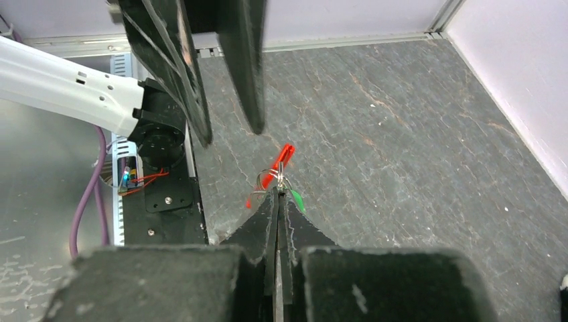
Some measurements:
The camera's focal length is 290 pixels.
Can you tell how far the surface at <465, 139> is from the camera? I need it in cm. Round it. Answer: 62
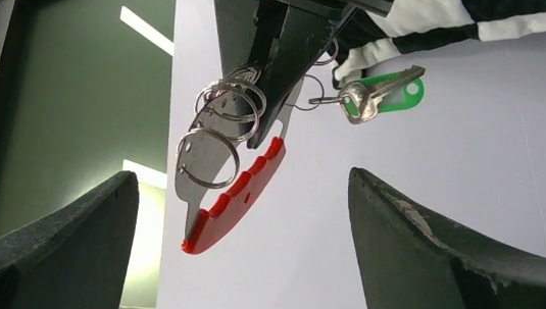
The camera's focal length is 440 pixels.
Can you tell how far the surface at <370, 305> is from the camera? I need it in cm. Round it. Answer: 13
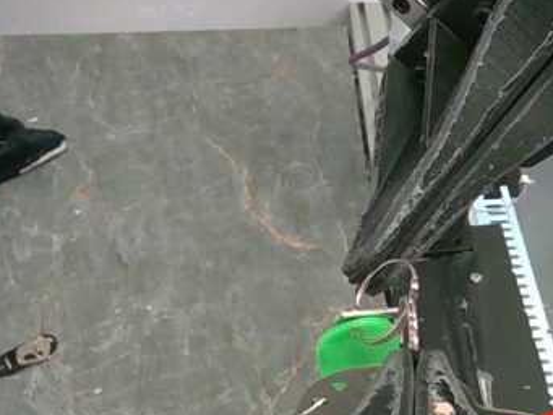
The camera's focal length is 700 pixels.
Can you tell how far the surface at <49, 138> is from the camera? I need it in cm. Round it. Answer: 73
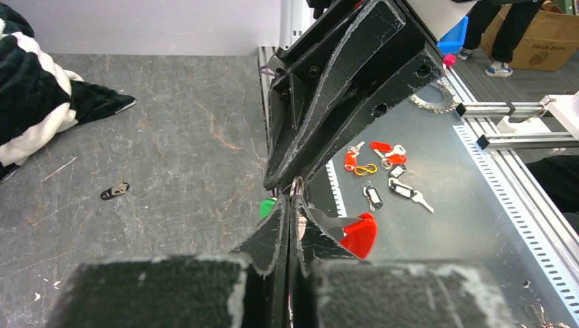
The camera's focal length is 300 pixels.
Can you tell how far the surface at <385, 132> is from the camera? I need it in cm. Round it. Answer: 69
